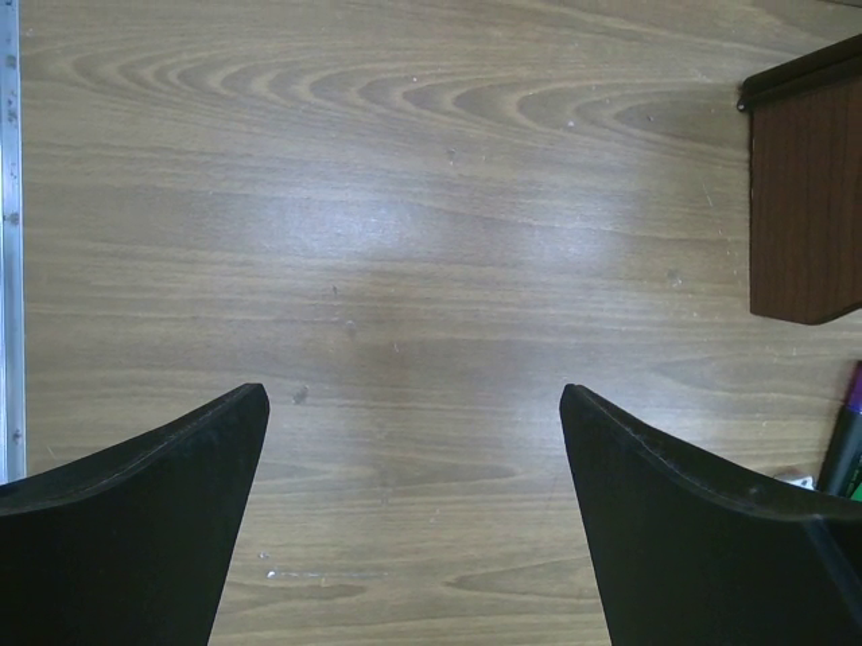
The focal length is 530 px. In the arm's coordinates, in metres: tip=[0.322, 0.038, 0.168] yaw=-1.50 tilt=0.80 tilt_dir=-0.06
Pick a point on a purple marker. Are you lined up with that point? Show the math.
Purple marker: at (839, 478)
Spot straight below the gripper: (389, 340)
Error right in the image ≈ 0.284 m
Error up in the image ≈ -0.092 m
Image right, in the arm's axes = (cos(yaw), sin(yaw)) = (cos(-1.50), sin(-1.50)) = (0.071, -0.997)
Image up, in the arm's axes = (-sin(yaw), cos(yaw)) = (0.997, 0.071)
Move = error right * image right + error up * image up = 0.284 * (0.071, -0.997) + (-0.092) * (0.997, 0.071) = (-0.072, -0.290) m
Goal = tip + move = (0.322, 0.038) + (-0.072, -0.290) = (0.250, -0.252) m
Distance to move = sqrt((-0.072)^2 + (-0.290)^2) = 0.299 m
Lined up (within 0.02 m)? 0.299 >= 0.02, so no
